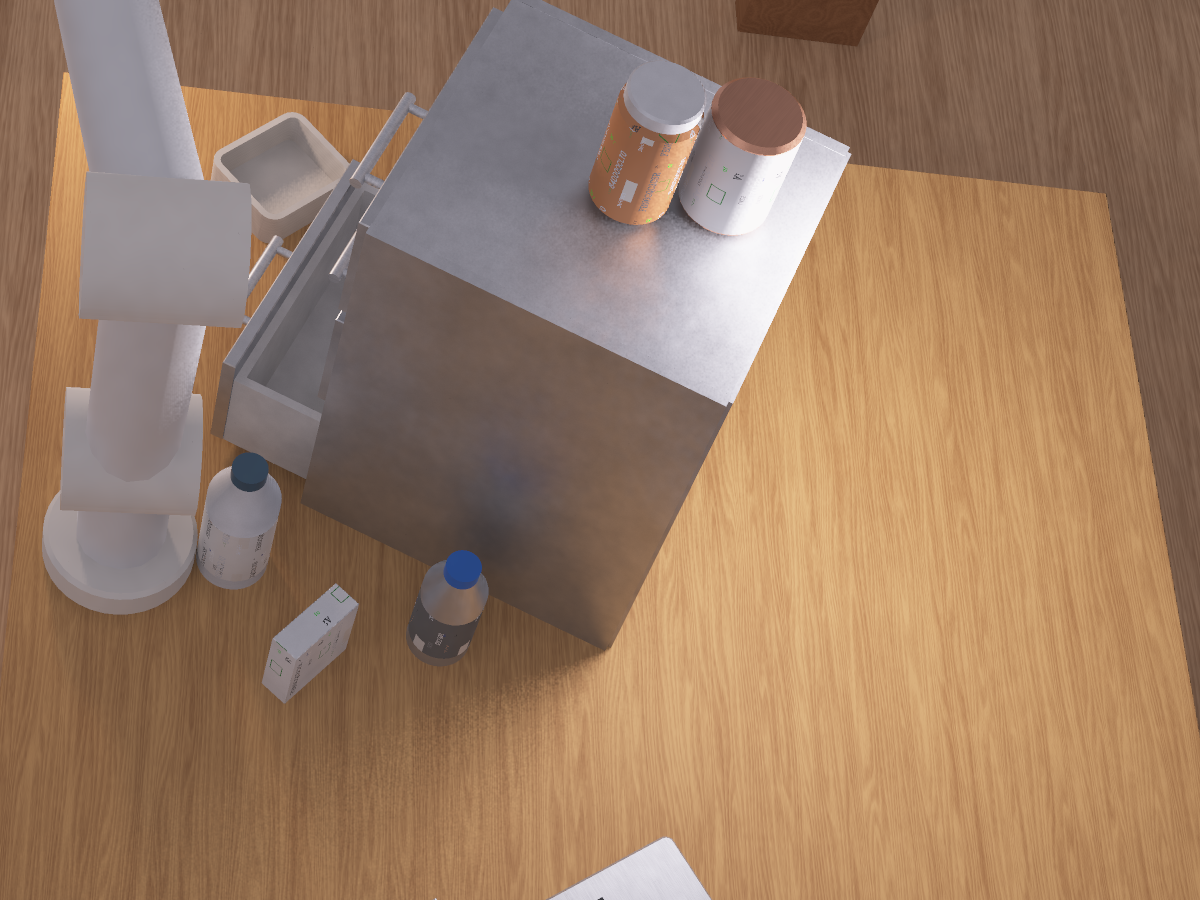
Operator: distance camera the can near (741,155)
Robot: 185 cm
Operator: Estimate the distance from the camera to point (621,888).
Robot: 206 cm
Operator: Give me the range from the camera to the bottle near (238,523).
Robot: 205 cm
Operator: Please report the distance between the lens and point (460,653).
Robot: 214 cm
